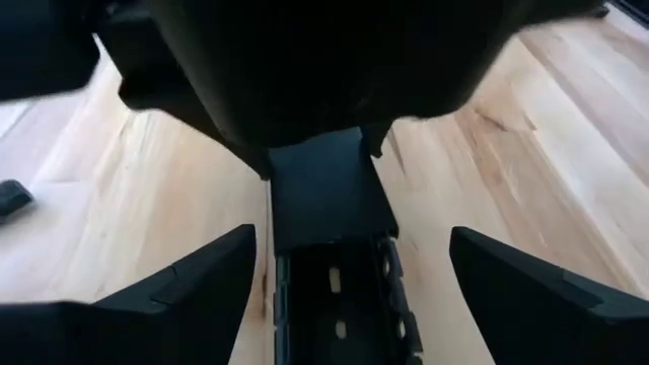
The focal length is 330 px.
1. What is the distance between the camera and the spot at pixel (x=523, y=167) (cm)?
I'd say 21.7 centimeters.
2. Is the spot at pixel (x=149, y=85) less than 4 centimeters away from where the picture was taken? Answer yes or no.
No.
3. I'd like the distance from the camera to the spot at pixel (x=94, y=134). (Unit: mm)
About 244 millimeters from the camera.
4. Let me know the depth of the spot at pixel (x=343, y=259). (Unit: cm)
Depth: 13.1 centimeters.
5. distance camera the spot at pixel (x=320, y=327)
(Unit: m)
Close to 0.119 meters.
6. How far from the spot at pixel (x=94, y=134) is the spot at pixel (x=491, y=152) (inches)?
Approximately 11.4 inches.
